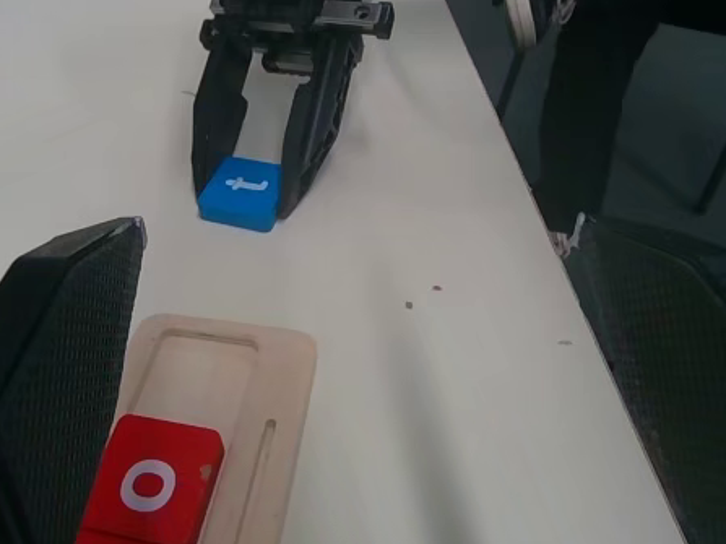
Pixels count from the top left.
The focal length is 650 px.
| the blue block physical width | 0.03 metres |
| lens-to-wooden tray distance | 0.20 metres |
